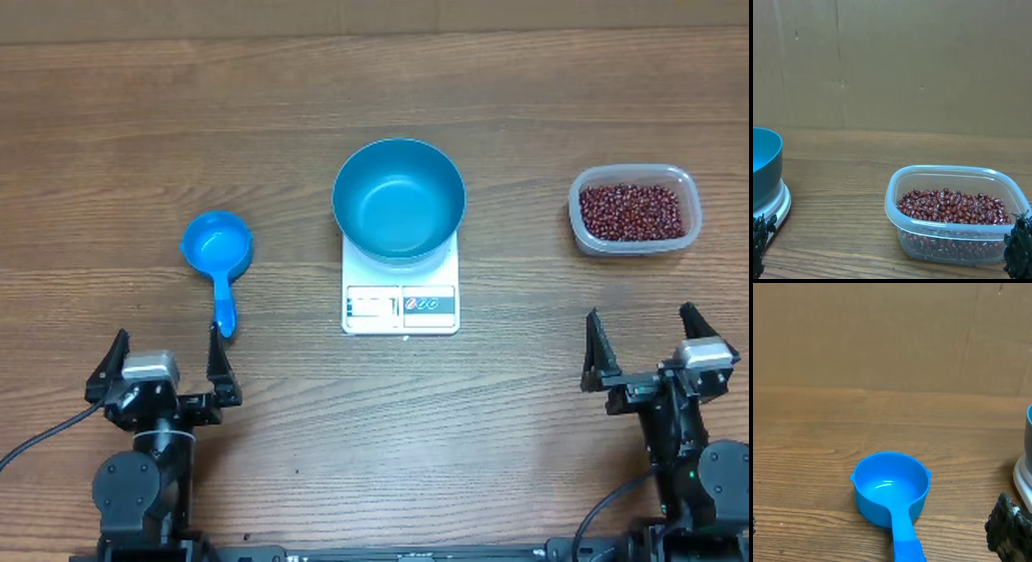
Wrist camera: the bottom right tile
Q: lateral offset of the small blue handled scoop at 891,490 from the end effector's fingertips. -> Approximately 2.0 centimetres to the right.
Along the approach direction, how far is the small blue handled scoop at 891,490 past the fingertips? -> Roughly 17.7 centimetres.
